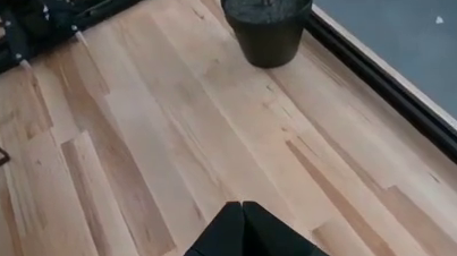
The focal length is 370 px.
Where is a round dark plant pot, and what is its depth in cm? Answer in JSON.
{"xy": [267, 26], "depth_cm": 47.0}
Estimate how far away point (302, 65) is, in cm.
54.5
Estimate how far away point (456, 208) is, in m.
0.397
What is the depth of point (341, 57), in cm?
53.2
